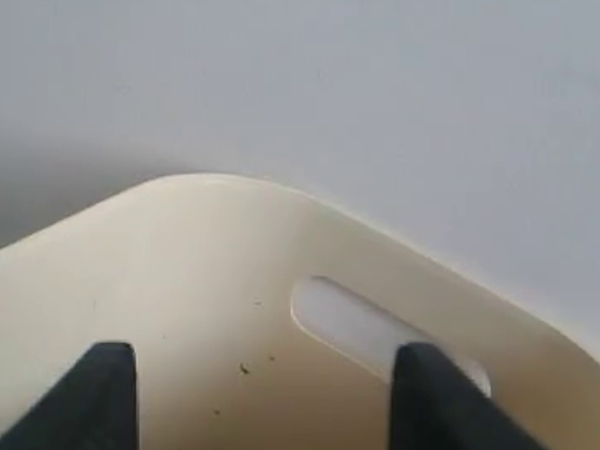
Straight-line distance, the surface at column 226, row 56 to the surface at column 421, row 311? ~0.110 metres.
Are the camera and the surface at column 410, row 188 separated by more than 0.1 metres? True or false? True.
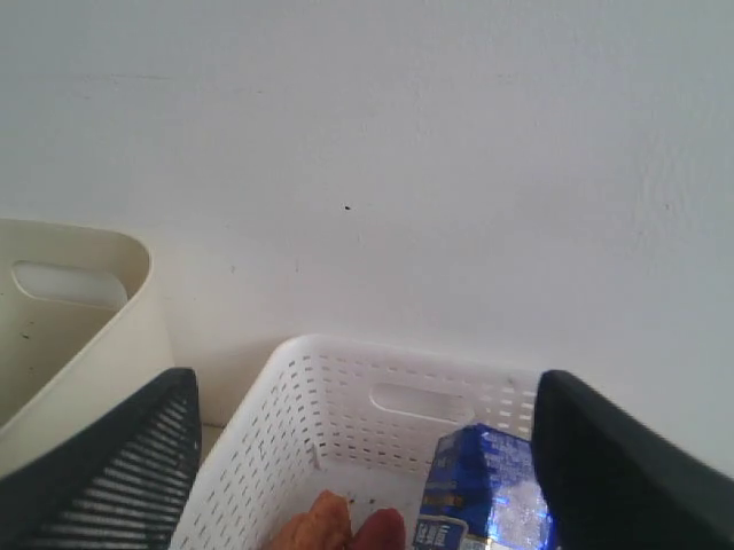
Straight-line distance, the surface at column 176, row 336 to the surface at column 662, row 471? ~0.282 metres.
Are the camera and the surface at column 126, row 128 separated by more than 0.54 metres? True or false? False.
